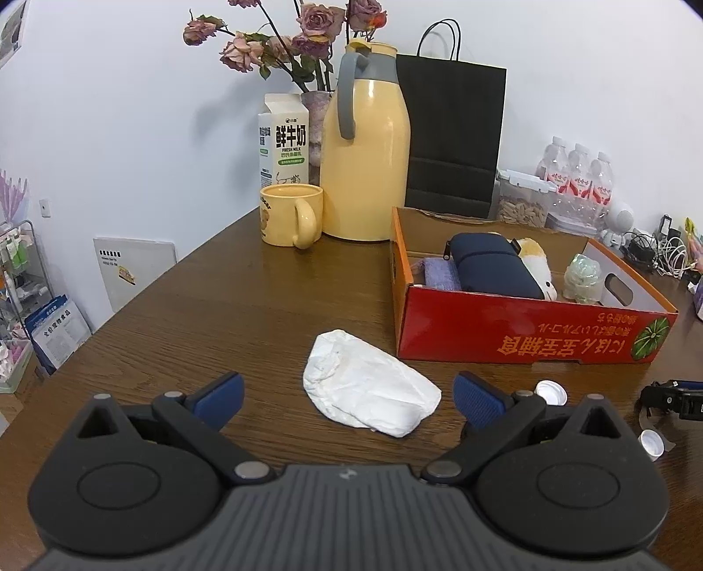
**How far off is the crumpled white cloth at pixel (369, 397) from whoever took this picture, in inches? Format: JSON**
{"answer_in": 8.6}

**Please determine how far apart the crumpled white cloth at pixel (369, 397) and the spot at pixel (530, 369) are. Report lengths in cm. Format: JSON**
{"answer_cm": 15.5}

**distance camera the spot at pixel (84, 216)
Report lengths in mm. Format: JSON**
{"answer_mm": 892}

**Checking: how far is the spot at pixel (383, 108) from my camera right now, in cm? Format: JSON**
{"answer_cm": 41.2}

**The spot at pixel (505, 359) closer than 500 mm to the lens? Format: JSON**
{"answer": true}

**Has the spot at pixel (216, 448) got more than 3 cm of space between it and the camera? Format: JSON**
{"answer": true}

